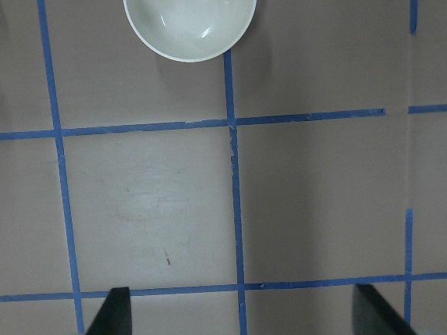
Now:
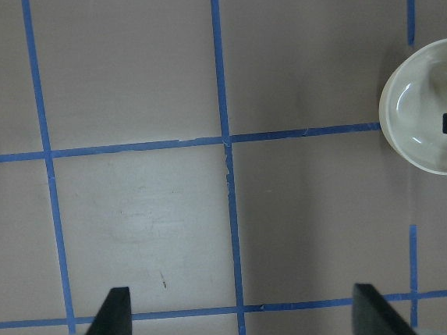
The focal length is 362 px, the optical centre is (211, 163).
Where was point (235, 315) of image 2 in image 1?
[235, 292]
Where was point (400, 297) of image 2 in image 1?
[395, 279]
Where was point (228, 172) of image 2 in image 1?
[232, 154]
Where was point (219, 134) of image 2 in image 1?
[225, 117]
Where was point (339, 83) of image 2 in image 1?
[342, 70]
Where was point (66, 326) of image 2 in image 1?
[72, 300]
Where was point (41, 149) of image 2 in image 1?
[52, 128]
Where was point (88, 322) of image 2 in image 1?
[94, 297]
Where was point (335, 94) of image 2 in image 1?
[338, 80]
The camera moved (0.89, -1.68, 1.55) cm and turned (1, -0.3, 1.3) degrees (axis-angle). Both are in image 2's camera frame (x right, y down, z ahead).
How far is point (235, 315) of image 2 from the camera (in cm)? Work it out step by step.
In image 1: (235, 292)
Lens distortion: small
Corrected for the turn = (235, 292) rotated by (-1, 0.3, -1.3) degrees = (240, 299)
Shift in y = 299 - 315 = -16 px
Pixels from centre = 299 - 163 = 136 px
Depth = (focal length · move down - pixels from centre · move ahead) / shift = (362 · (-1.68) - 136 · 1.55) / (-16) = (-608.16 - 210.8) / (-16) = -818.96 / (-16) = 51.2 cm
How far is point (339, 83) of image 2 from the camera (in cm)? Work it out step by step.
In image 1: (342, 70)
Lens distortion: small
Corrected for the turn = (342, 70) rotated by (-1, 0.3, -1.3) degrees = (341, 74)
Shift in y = 74 - 83 = -9 px, too small to triangulate
Estimated depth ≈ 46.4 cm
